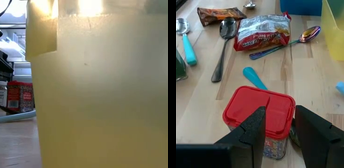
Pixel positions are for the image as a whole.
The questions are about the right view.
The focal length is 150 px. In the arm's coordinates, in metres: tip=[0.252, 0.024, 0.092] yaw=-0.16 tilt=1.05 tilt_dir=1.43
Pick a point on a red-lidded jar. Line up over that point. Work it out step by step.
Red-lidded jar: at (249, 102)
Going straight down, the gripper lands at: (280, 128)
Offset right in the picture ≈ -0.029 m
Offset up in the picture ≈ 0.028 m
Picture right, in the arm's axes = (cos(yaw), sin(yaw)) = (cos(-0.16), sin(-0.16)) = (0.987, -0.159)
Picture up, in the arm's axes = (-sin(yaw), cos(yaw)) = (0.159, 0.987)
Move = offset right · picture right + offset up · picture up = -0.029 · (0.987, -0.159) + 0.028 · (0.159, 0.987) = (-0.024, 0.032) m
New position = tip + move = (0.252, 0.024) + (-0.024, 0.032) = (0.228, 0.056) m
Distance to move = √((-0.024)² + 0.032²) = 0.040 m
Lined up before the move (within 0.02 m)? 0.040 ≥ 0.02, so no
